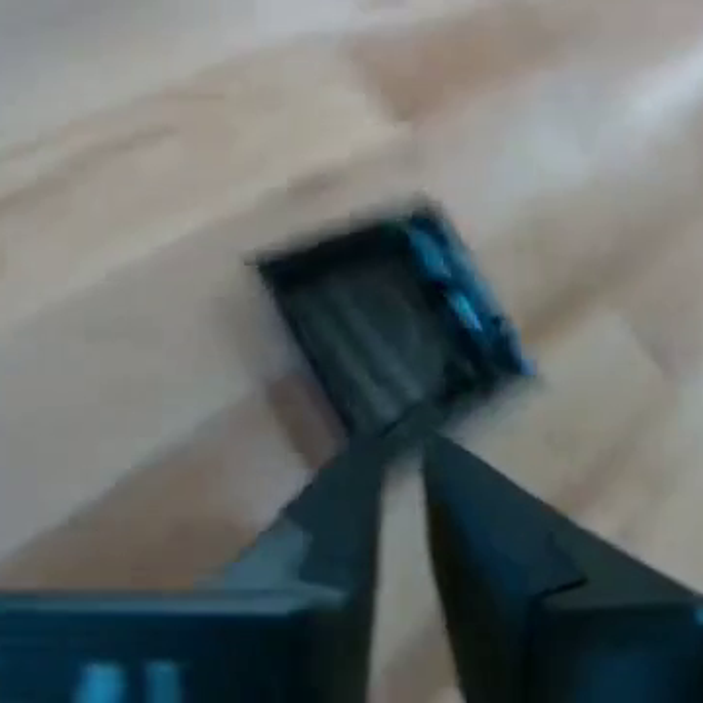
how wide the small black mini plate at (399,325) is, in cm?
5.5 cm
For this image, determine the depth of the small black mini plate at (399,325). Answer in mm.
169 mm
